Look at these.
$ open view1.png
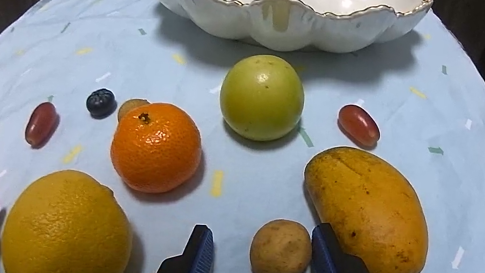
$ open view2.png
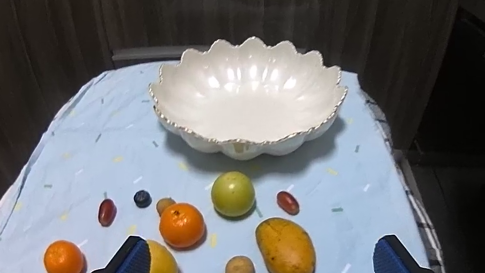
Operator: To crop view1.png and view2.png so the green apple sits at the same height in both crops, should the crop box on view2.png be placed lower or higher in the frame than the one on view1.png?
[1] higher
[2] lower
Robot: 2
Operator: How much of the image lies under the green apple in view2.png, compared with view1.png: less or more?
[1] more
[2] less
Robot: 2
